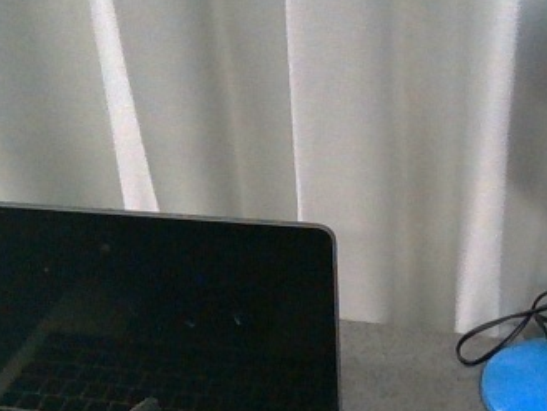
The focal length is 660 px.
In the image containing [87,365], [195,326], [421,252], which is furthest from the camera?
[421,252]

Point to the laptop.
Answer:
[118, 345]

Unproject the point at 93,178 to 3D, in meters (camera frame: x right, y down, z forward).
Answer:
(-0.181, -0.025, 0.716)

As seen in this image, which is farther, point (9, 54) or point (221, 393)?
point (9, 54)

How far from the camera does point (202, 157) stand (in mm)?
646

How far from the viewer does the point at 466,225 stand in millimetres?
587

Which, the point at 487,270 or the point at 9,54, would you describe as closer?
the point at 487,270

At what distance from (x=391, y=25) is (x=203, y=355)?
0.994 ft

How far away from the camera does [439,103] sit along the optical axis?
579 millimetres

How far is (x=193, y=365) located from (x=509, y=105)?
31.3 centimetres

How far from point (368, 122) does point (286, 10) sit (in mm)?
111

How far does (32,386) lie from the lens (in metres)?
0.483

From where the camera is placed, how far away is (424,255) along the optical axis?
25.38 inches

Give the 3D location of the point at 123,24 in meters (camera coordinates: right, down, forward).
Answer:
(-0.120, -0.147, 0.582)

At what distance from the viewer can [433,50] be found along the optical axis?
56.0 centimetres

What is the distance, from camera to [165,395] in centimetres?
45.4

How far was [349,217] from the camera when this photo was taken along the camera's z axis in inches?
24.16

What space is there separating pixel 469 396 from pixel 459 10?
1.057 feet
